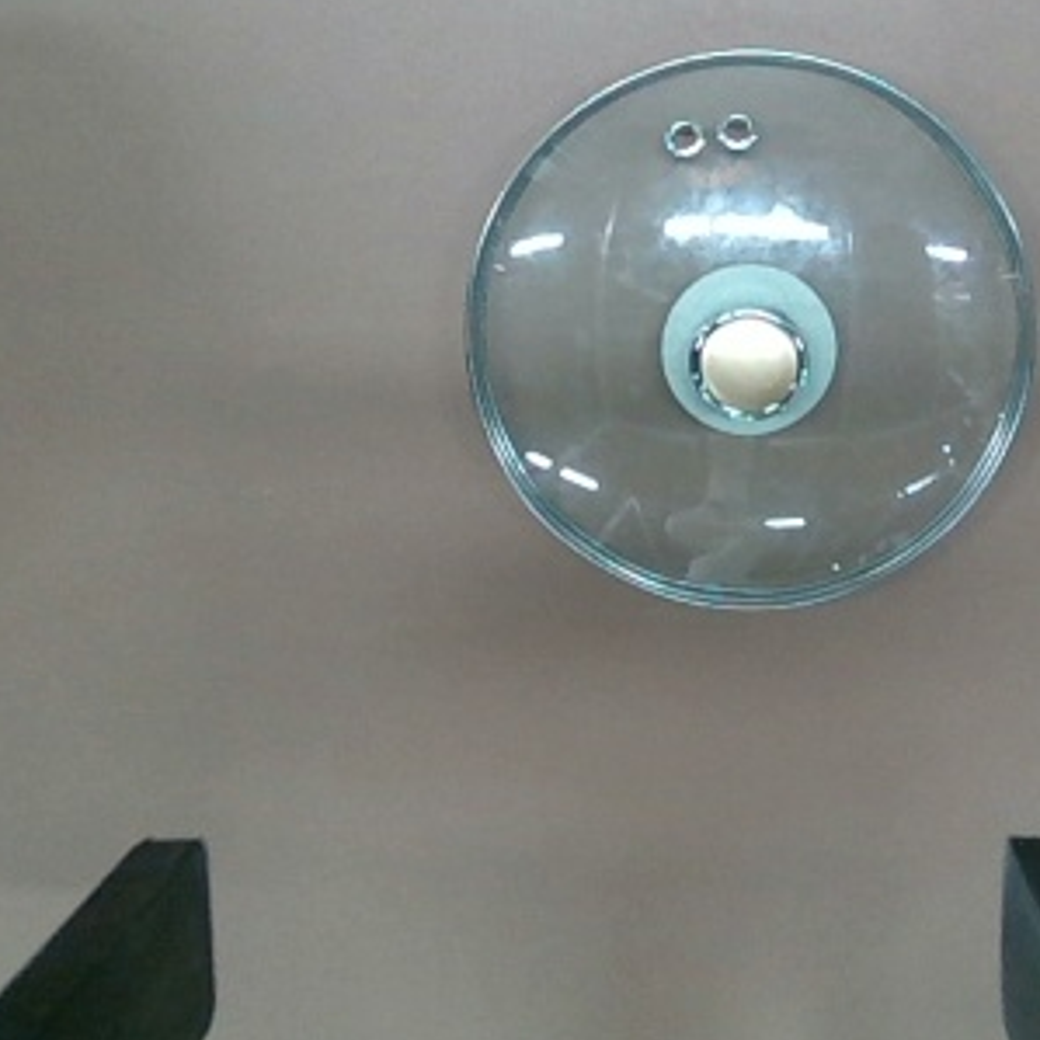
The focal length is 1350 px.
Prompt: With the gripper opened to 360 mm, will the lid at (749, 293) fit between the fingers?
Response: yep

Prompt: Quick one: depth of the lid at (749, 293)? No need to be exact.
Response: around 538 mm

